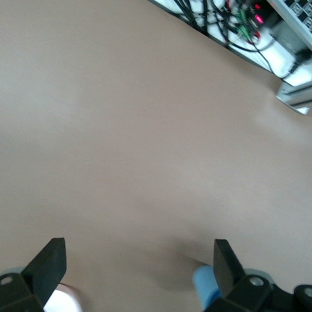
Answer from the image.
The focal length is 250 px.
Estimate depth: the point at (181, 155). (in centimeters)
52.6 centimeters
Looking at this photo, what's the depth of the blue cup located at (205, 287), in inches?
18.2 inches
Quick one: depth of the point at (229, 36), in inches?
20.4 inches
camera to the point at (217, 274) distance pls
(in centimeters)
13.8 centimeters
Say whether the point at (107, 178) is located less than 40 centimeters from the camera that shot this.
no
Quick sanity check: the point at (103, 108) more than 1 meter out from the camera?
no
